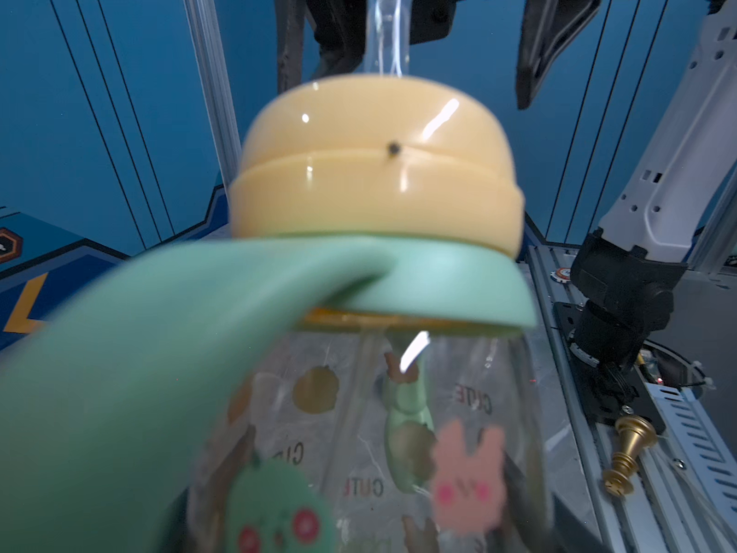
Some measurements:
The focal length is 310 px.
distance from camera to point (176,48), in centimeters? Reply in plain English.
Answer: In this image, the depth of point (176,48) is roughly 62 centimeters.
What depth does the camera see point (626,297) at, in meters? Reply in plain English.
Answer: Relative to the camera, point (626,297) sits at a depth of 0.32 meters.
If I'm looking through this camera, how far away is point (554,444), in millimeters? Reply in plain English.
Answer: The estimated depth of point (554,444) from the camera is 309 millimeters.
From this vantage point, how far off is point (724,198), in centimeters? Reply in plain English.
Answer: The z-distance from the camera to point (724,198) is 53 centimeters.
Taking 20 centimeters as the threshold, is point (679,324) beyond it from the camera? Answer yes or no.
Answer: yes
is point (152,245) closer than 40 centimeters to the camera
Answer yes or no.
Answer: no
